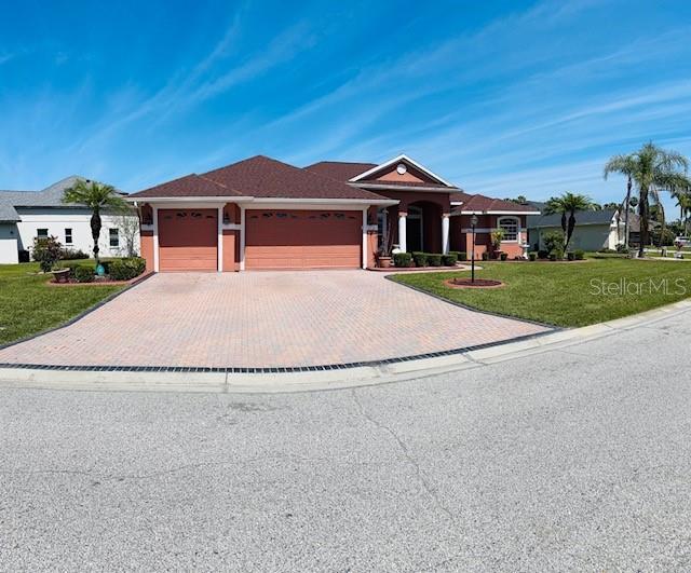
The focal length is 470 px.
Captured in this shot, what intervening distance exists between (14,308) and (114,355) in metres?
5.95

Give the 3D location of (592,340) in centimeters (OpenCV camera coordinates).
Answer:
(453, 99, 868)

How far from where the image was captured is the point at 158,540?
9.50 ft

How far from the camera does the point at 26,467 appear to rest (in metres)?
3.80

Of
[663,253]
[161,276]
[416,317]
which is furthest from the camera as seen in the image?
[663,253]

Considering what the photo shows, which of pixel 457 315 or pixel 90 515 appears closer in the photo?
pixel 90 515

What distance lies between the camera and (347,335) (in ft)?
30.0

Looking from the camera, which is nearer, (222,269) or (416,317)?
(416,317)

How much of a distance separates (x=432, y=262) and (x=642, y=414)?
18.0 metres

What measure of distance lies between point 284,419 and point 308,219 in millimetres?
17218

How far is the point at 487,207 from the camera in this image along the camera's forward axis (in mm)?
30297

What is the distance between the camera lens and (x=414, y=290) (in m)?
15.1

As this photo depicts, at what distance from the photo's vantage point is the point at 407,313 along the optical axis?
1133 centimetres

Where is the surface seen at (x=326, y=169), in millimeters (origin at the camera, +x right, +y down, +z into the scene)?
(-1141, -7039, 28531)

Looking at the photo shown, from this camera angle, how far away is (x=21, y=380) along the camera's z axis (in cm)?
627

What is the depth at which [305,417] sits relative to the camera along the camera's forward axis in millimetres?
5082

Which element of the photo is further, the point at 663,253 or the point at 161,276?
the point at 663,253

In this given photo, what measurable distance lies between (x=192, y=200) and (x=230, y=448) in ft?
54.7

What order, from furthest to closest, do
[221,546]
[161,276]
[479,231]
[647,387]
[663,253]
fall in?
[663,253]
[479,231]
[161,276]
[647,387]
[221,546]

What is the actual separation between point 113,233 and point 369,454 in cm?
3682

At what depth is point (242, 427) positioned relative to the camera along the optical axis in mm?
4750

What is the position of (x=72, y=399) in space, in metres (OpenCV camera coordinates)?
(-3.19, 1.33, 5.53)

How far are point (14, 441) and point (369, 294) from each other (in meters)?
10.8
